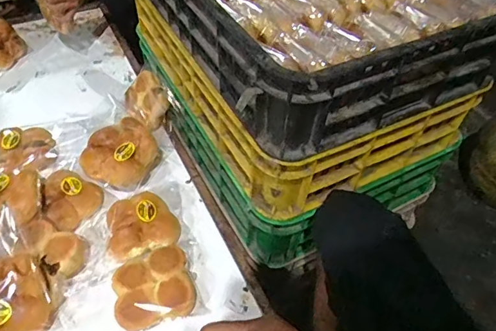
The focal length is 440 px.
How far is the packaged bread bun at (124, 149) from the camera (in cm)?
81.5
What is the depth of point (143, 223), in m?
0.703
